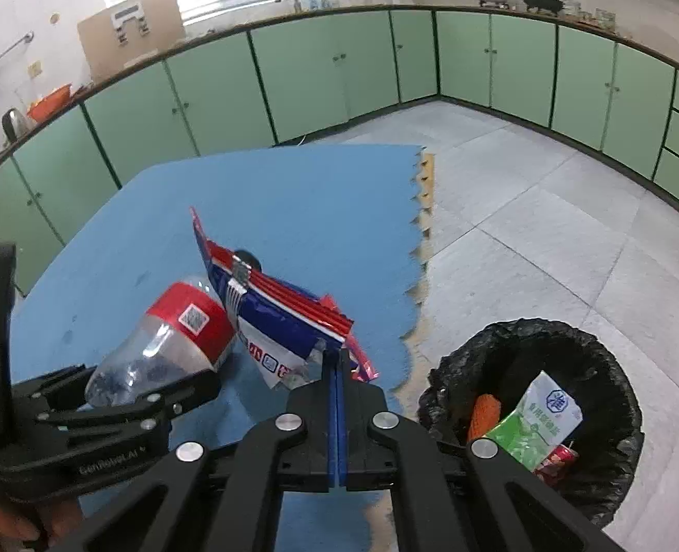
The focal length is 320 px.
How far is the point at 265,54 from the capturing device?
1.297m

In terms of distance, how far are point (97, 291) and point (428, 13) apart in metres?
2.451

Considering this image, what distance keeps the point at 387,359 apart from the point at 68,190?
167.9 cm

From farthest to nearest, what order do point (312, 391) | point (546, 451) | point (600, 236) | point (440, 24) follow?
point (440, 24), point (600, 236), point (546, 451), point (312, 391)

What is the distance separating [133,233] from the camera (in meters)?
0.363

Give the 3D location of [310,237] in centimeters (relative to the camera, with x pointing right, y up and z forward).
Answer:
(-2.6, 3.5, 28.3)

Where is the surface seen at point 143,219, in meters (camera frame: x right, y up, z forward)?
(-0.277, 0.080, 0.383)

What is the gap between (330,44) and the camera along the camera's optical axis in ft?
4.655

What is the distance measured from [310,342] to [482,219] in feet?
3.641

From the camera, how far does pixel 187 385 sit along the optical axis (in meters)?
0.140

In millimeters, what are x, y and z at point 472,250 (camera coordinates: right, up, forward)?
(431, 84, 962)

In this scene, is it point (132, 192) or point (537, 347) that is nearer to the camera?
point (537, 347)

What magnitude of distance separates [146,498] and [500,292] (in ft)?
3.056

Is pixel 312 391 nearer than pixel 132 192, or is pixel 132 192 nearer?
pixel 312 391

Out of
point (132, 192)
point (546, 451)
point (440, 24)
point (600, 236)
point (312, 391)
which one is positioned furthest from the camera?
point (440, 24)

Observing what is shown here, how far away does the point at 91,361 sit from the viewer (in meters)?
0.221

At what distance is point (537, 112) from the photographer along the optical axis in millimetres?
1490

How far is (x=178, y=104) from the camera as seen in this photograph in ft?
4.001

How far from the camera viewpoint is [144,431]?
0.306ft

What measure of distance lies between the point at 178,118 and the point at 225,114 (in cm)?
24.9

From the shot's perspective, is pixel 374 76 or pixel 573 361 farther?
pixel 374 76

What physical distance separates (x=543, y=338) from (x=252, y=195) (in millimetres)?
454

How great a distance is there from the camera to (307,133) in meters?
1.708
